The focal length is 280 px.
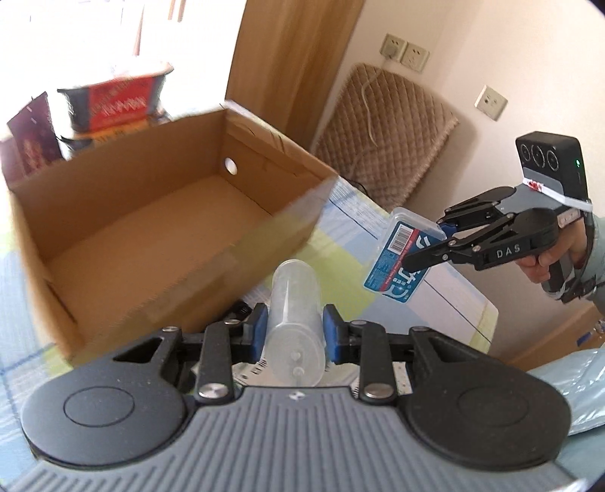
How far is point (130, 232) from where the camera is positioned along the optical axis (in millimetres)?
344

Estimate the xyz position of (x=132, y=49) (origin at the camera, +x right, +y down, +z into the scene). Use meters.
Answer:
(-0.783, -0.917, 0.939)

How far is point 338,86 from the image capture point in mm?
990

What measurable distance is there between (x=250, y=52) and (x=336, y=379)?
79.1 cm

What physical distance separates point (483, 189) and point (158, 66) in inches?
37.59

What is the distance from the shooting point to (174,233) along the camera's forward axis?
1.209ft

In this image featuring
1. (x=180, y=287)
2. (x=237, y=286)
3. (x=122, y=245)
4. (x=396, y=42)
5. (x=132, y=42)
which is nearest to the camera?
(x=180, y=287)

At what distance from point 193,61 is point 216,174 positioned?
1.873 feet

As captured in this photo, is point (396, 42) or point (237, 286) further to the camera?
point (396, 42)

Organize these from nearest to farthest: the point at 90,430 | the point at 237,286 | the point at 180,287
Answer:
the point at 90,430 < the point at 180,287 < the point at 237,286

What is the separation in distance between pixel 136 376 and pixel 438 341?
9.6 centimetres

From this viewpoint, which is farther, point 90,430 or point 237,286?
point 237,286

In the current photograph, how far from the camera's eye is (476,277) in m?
0.926

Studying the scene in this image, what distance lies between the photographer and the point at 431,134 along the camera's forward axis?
0.773m

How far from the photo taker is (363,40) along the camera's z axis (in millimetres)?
831

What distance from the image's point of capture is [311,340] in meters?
0.122

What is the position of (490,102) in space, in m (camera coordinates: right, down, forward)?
(0.604, -0.434, 0.643)

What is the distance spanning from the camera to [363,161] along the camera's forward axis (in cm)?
97.5

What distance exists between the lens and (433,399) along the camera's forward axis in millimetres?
53

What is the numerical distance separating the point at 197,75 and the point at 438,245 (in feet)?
2.864

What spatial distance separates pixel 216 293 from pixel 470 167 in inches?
35.07

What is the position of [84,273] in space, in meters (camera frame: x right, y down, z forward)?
(-0.267, 0.040, 0.280)
